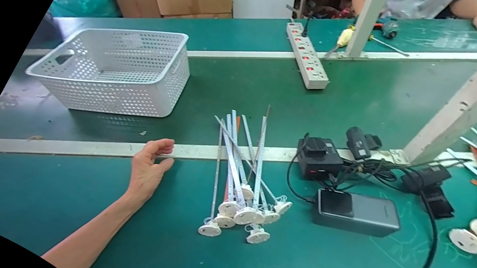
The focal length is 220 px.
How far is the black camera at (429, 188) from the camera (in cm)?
40.8
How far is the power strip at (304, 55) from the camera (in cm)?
76.4
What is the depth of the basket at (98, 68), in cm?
62.1
